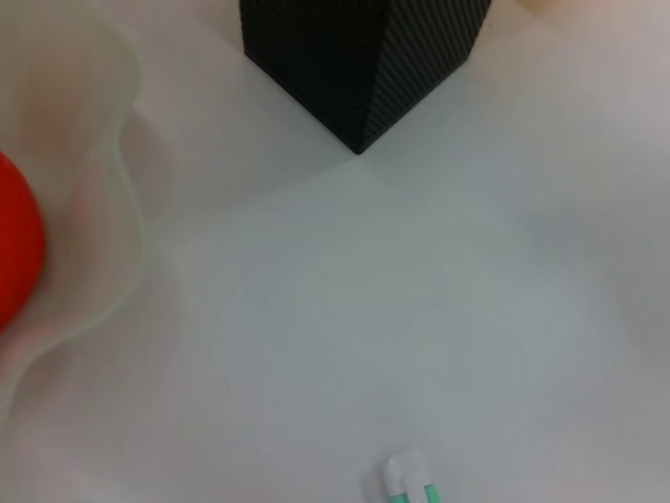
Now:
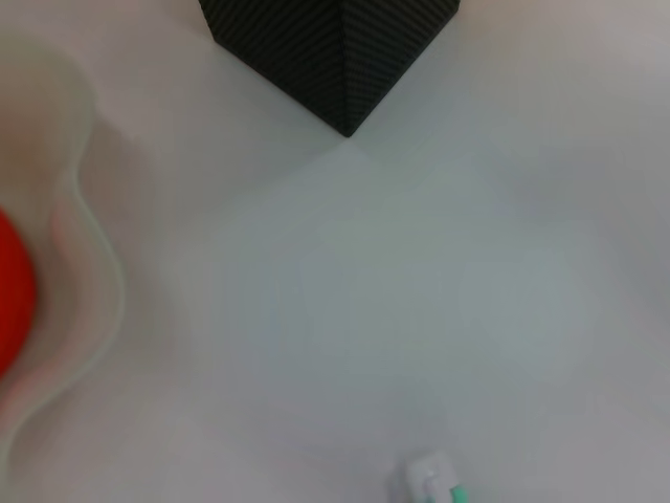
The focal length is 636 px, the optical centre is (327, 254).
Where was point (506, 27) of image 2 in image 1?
[508, 80]
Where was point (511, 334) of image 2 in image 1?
[493, 349]
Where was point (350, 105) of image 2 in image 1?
[368, 120]
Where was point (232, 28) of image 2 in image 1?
[268, 41]
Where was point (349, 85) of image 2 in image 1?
[372, 100]
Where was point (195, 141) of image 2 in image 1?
[215, 139]
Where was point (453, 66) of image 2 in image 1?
[459, 106]
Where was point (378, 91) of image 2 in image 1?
[392, 116]
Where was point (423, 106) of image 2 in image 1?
[429, 137]
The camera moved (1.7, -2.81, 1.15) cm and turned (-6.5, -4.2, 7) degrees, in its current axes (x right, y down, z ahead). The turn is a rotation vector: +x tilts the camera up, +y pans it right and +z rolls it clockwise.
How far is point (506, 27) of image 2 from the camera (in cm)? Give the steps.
Same point in image 1: (508, 80)
Lens distortion: small
Without the rotation = (508, 80) rotated by (6.5, 4.2, -7) degrees = (539, -31)
Disparity in y = -31 - 27 = -58 px
Pixels from centre = -31 - 254 = -285 px
Depth = (focal length × move down - pixels from centre × move ahead) / disparity = (636 × (-2.81) - (-285) × 1.15) / (-58) = (-1787.16 - (-327.75)) / (-58) = -1459.41 / (-58) = 25.2 cm
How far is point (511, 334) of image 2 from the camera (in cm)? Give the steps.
Same point in image 1: (493, 349)
Lens distortion: small
Without the rotation = (493, 349) rotated by (6.5, 4.2, -7) degrees = (548, 254)
Disparity in y = 254 - 334 = -80 px
Pixels from centre = 254 - 254 = 0 px
Depth = (focal length × move down - pixels from centre × move ahead) / disparity = (636 × (-2.81) - 0 × 1.15) / (-80) = (-1787.16 - 0) / (-80) = -1787.16 / (-80) = 22.3 cm
